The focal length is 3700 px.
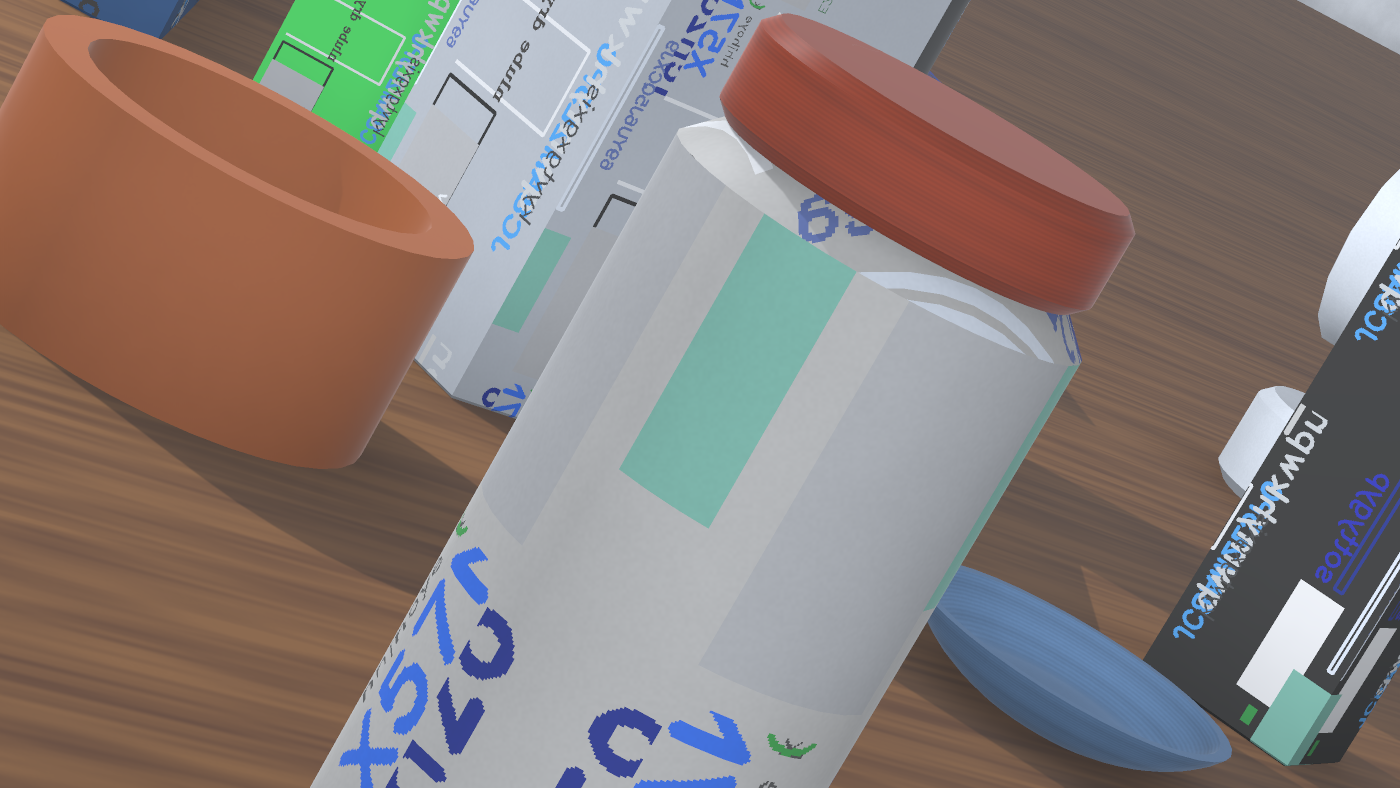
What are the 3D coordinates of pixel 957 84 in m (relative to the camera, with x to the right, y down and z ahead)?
(0.140, -0.168, 2.014)

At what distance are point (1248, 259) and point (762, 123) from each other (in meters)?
1.53

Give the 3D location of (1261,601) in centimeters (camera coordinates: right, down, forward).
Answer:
(14.1, 5.2, 92.7)

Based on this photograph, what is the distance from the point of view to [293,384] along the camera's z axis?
0.70 metres

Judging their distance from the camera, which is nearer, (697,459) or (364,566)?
(697,459)

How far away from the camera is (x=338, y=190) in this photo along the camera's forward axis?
2.519 ft

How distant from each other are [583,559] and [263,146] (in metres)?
0.32

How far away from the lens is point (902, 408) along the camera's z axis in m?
0.47

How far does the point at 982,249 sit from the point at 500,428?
0.37 metres

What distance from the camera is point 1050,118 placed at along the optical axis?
6.924ft

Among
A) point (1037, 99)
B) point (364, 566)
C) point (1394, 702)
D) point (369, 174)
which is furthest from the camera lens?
point (1037, 99)

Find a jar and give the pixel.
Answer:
[751,443]

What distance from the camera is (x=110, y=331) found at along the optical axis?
0.69 m

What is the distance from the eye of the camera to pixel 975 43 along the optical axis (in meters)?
2.29

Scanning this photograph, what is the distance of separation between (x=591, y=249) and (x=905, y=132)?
1.214 ft

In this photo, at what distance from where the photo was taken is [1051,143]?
1.99 metres

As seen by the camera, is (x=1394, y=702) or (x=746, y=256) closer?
(x=746, y=256)

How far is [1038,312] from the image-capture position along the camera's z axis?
474mm
